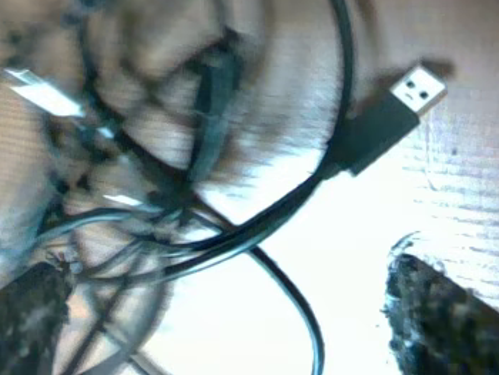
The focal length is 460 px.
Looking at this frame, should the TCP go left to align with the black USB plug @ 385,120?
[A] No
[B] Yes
A
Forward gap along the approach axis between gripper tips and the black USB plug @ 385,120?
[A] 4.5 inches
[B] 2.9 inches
B
